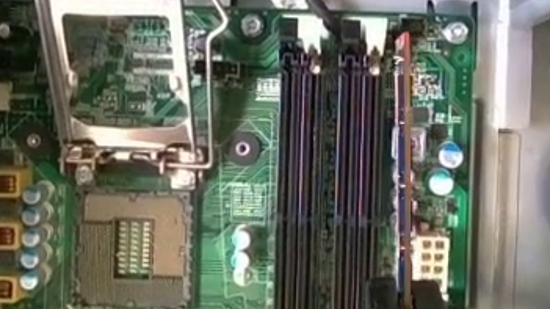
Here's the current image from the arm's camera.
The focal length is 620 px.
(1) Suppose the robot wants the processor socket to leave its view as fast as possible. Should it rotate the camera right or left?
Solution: right
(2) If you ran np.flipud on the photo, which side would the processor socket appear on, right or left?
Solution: left
